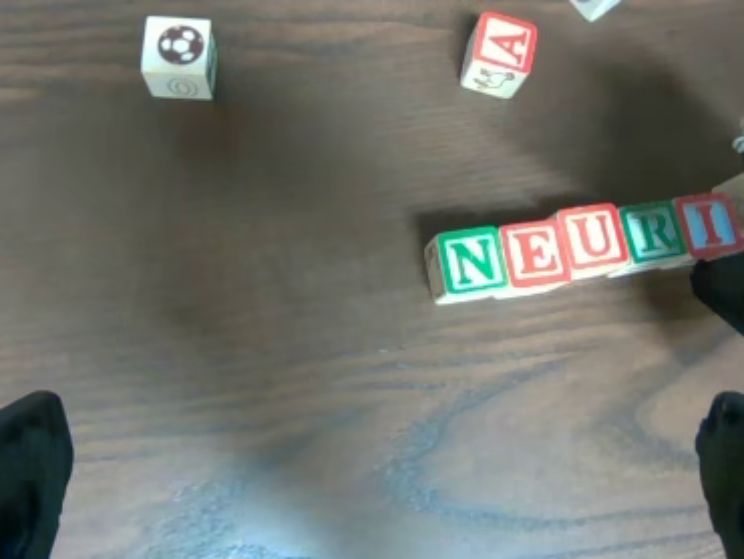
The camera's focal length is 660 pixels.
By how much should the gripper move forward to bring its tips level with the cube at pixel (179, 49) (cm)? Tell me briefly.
Around 23.7 centimeters forward.
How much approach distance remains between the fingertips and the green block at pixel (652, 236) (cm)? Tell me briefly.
20.1 centimeters ahead.
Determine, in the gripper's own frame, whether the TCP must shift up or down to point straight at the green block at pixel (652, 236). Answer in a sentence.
It's down.
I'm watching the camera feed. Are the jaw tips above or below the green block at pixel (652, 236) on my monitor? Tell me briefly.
The jaw tips appear below the green block at pixel (652, 236) in the shot.
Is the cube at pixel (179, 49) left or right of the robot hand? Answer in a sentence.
I'd say left.
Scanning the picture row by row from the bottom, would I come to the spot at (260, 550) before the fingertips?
Yes.
